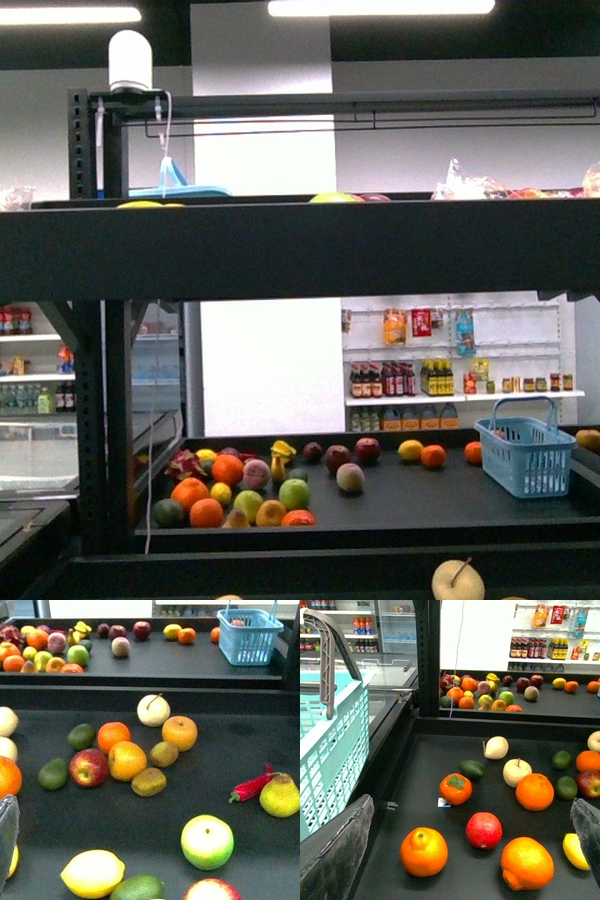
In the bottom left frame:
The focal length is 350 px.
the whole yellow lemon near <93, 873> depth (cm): 50.2
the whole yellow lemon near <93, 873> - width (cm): 7.9
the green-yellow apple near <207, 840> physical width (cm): 8.3
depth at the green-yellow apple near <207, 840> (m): 0.539
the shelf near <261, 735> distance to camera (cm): 91.0
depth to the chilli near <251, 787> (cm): 69.6
